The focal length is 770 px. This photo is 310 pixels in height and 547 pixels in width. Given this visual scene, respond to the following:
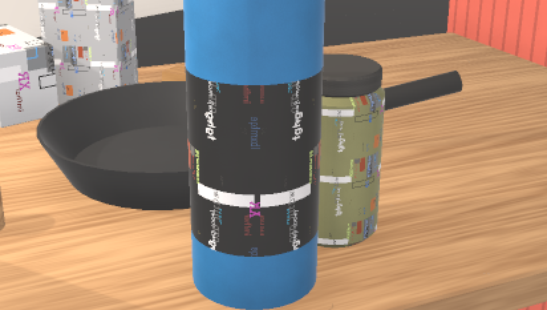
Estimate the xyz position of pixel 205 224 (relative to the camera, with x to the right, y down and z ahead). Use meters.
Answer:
(-0.045, 0.045, 0.502)

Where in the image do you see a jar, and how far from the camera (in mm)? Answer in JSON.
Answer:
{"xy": [349, 149], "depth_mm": 550}

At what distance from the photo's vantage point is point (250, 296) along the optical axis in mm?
507

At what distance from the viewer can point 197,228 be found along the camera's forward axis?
1.679 feet

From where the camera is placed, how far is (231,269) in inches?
19.77

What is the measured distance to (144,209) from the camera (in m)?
0.642

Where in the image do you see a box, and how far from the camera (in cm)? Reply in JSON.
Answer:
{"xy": [4, 73], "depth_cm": 79.8}

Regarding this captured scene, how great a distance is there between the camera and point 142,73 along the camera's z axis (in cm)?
100.0

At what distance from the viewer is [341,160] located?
553mm

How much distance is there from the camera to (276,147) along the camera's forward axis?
0.469 meters

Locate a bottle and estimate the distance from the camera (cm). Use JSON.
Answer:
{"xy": [254, 72], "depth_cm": 44.8}

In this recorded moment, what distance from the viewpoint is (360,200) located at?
57.0 cm

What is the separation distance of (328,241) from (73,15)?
0.429 meters

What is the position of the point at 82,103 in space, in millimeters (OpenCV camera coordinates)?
(-192, -52, 771)
